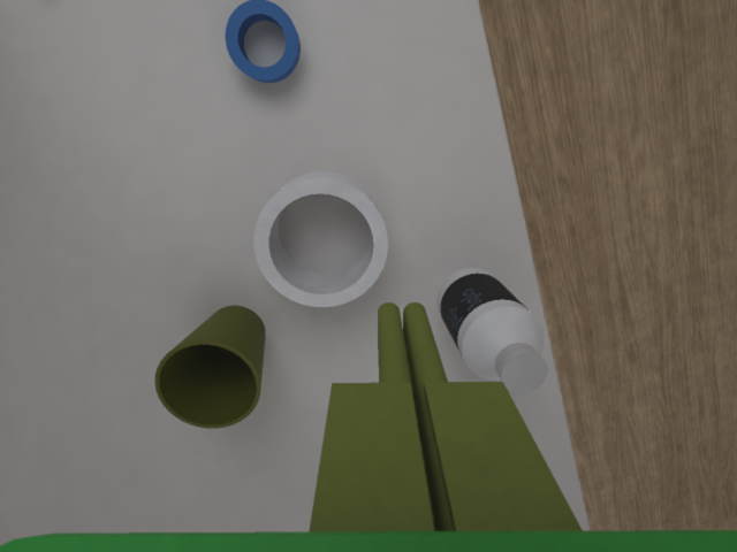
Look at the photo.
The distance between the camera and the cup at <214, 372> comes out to 0.352 m.
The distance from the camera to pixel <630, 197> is 1.327 m.
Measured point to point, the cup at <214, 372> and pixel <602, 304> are 1.452 m apart.
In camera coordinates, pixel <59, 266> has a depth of 0.344 m.
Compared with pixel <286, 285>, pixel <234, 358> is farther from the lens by 0.063 m.
